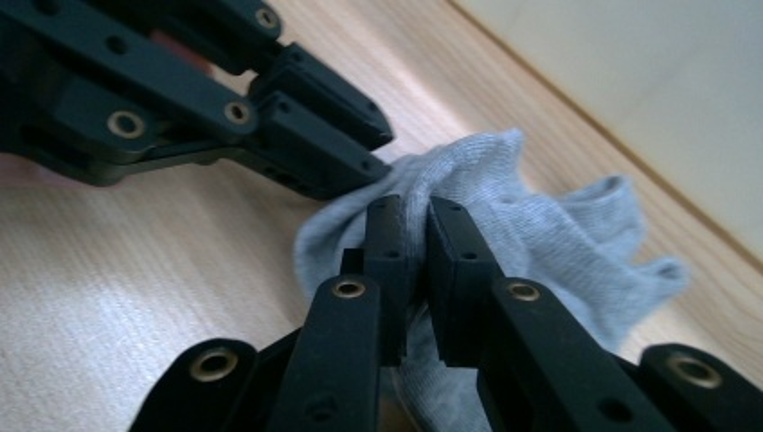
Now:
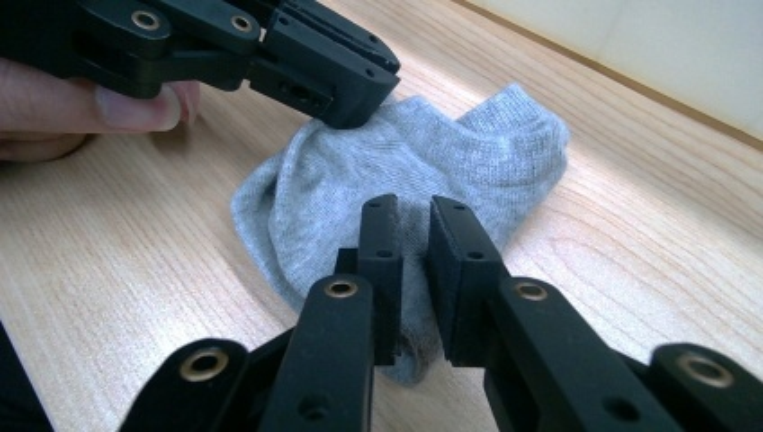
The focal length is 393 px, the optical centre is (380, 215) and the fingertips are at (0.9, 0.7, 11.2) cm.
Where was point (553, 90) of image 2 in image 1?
[560, 154]
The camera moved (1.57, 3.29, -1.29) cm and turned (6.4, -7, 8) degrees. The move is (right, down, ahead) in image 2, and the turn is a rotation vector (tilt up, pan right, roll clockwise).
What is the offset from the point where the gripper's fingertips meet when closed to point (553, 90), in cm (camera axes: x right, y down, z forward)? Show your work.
Same point in image 1: (560, 154)
Lens distortion: small
With the camera's turn undone = (560, 154) rotated by (-6.4, 7, -8) degrees = (610, 167)
Shift in y = 167 - 90 = 77 px
Pixels from centre = 167 - 215 = -48 px
Depth = (focal length · move down - pixels from centre · move ahead) / shift = (393 · 3.29 - (-48) · (-1.29)) / 77 = (1292.97 - 61.92) / 77 = 1231.05 / 77 = 16.0 cm
Right of the camera = (x - centre x) · depth / focal length = (553 - 380) · 16.0 / 393 = 7.0 cm
Down from the camera = (y - centre y) · depth / focal length = (90 - 215) · 16.0 / 393 = -5.1 cm
From the fingertips = (right, down, depth) - fingertips = (7.0, -5.1, 16.0) - (0.9, 0.7, 11.2) = (6.1, -5.8, 4.8) cm
Would closing now pinch that exact spot? no
